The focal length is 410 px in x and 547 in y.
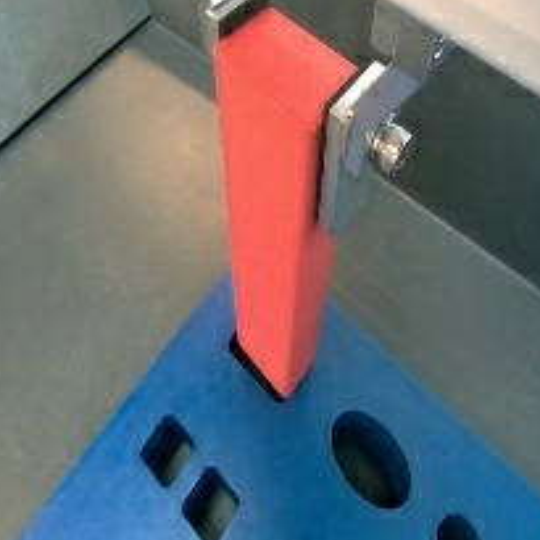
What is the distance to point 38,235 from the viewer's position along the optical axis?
13.59 inches

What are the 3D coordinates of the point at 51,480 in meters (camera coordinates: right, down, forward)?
(-0.142, 0.103, 0.269)

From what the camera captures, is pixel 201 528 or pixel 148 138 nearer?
pixel 201 528

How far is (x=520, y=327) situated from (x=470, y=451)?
123mm

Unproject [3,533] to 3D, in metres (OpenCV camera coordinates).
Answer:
(-0.165, 0.122, 0.257)

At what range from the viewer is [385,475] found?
0.257m

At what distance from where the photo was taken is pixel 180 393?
24.0cm

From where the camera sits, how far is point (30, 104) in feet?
1.302

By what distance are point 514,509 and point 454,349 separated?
0.334ft

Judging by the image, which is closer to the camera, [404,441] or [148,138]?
[404,441]

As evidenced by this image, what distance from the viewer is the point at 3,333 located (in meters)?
0.310

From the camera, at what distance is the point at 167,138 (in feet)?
1.275

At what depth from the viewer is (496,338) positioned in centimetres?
30.6

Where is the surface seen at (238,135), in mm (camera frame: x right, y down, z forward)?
(-10, -32, 130)

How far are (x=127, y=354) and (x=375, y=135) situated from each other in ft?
0.810

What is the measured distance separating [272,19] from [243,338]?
0.415ft

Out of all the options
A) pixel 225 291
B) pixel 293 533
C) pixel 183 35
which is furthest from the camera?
pixel 183 35

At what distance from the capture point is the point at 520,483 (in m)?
0.219

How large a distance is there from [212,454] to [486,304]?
0.738ft

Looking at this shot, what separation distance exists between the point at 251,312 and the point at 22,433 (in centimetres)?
19.6

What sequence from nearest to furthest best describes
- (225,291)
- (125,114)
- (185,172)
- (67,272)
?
1. (225,291)
2. (67,272)
3. (185,172)
4. (125,114)

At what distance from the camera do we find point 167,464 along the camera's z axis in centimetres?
26.3

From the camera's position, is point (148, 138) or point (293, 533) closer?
point (293, 533)
